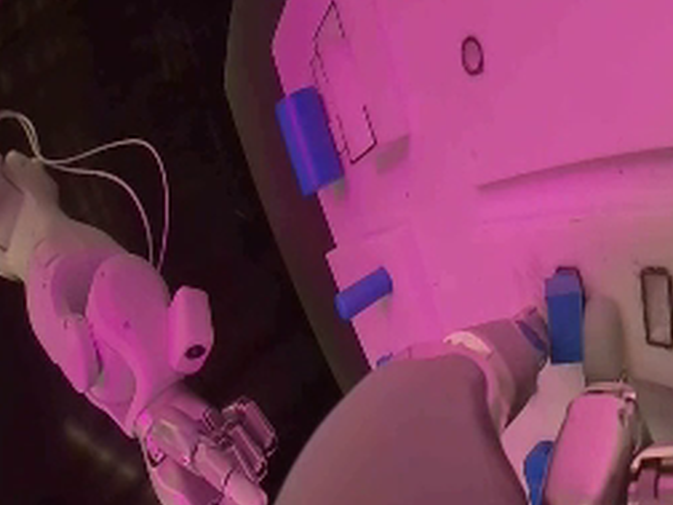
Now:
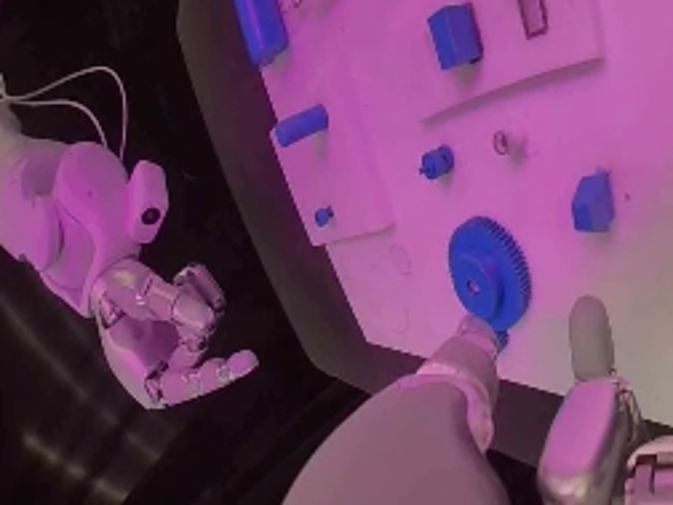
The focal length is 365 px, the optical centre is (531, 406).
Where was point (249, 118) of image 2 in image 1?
[302, 217]
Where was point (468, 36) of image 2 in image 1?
[576, 315]
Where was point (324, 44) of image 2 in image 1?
[387, 200]
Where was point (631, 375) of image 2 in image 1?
out of view
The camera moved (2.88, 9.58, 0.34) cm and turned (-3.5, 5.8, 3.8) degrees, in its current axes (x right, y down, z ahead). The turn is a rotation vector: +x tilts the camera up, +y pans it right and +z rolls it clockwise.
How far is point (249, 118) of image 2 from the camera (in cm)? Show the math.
Same point in image 1: (302, 217)
Lens distortion: too large to triangulate
Estimated depth: about 29.1 cm
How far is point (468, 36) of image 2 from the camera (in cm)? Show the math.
Same point in image 1: (576, 315)
Lens distortion: too large to triangulate
Estimated depth: about 12.8 cm
